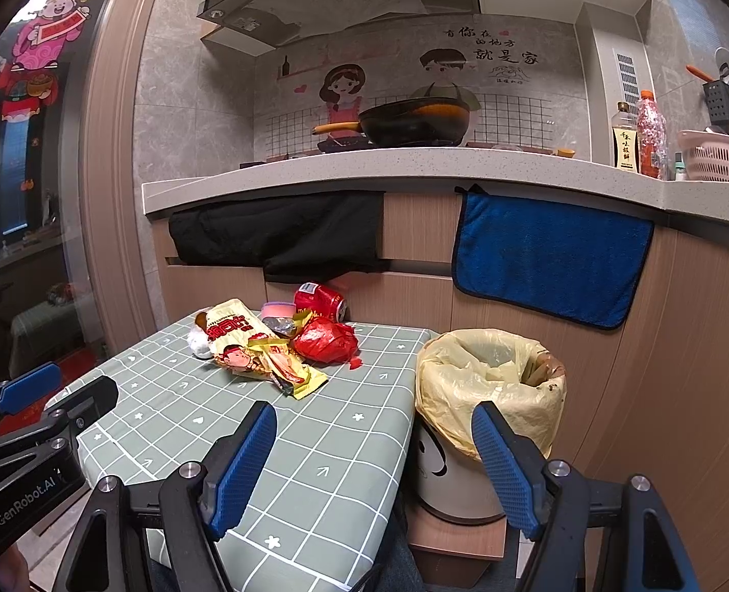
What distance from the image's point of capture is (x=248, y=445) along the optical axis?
0.084 m

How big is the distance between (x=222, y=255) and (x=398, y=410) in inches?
23.84

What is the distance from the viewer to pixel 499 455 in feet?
0.260

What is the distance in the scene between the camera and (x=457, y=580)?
1.390 ft

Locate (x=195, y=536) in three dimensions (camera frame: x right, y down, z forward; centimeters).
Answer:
(-3.8, 5.1, 4.6)

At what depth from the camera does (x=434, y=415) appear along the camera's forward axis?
0.393 metres

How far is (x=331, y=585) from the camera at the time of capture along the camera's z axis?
0.160m

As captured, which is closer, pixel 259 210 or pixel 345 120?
pixel 259 210

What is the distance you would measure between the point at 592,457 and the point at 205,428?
2.691ft

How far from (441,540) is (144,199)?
3.929 ft

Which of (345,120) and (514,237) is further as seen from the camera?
(345,120)

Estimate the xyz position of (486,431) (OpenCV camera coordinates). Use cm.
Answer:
(4.2, 4.5, 9.4)

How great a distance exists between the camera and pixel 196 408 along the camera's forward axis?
375 millimetres

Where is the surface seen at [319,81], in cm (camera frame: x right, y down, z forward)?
(-19.0, -88.9, 106.7)

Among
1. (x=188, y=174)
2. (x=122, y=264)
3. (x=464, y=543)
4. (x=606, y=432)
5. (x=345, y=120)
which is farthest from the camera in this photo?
(x=345, y=120)

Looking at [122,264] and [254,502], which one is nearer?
[254,502]

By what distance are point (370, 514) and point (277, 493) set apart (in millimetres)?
93

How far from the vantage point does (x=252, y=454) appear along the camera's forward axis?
0.085 metres

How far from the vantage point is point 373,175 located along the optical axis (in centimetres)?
53.8

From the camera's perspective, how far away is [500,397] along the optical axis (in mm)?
351

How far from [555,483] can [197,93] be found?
1.378 m

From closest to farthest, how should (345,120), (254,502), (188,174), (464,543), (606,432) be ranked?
(254,502) < (464,543) < (606,432) < (188,174) < (345,120)

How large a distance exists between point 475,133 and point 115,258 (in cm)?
125.1
